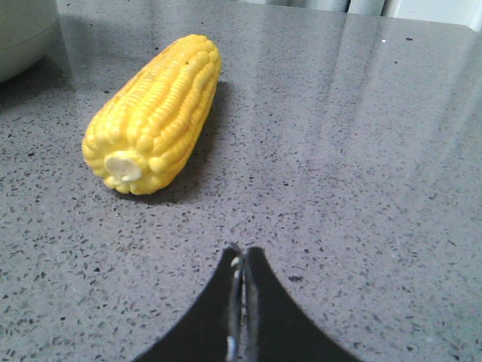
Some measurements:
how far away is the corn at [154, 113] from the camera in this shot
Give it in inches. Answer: 7.1 inches
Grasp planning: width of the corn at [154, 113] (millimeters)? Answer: 50 millimeters
